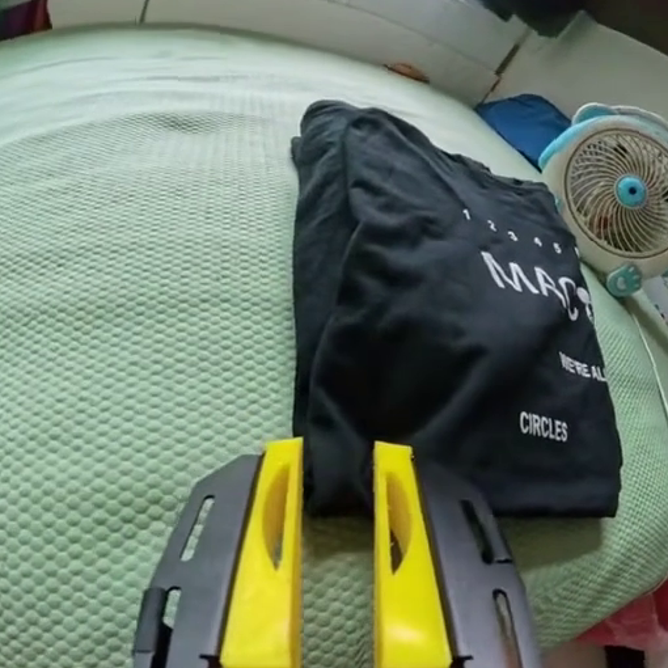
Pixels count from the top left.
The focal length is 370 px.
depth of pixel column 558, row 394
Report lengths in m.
That's 0.236 meters.
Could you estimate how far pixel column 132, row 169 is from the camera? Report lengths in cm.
Around 31.4 centimeters.
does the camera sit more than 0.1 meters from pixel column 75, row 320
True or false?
true
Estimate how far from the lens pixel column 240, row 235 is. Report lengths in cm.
It's about 28.6 centimeters away.
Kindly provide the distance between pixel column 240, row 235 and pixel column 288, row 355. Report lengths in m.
0.117 meters
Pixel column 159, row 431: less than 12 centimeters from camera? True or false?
false
